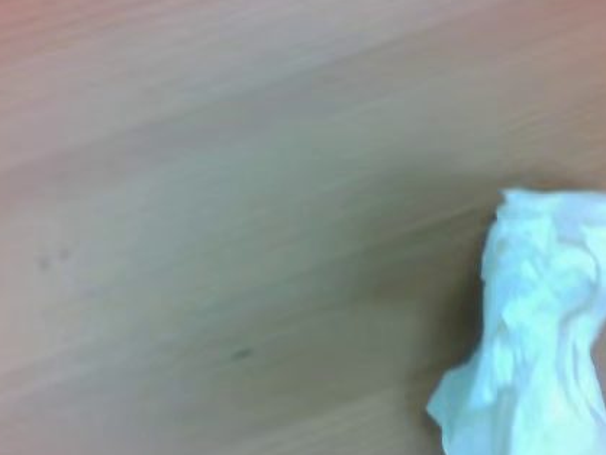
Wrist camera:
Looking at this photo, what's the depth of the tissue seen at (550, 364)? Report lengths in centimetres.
around 22.0 cm
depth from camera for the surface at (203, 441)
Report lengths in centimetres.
around 23.9 cm
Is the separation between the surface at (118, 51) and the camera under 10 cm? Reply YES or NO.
NO
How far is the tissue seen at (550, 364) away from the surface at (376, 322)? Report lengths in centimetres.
around 5.0 cm
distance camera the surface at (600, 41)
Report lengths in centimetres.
around 25.3 cm
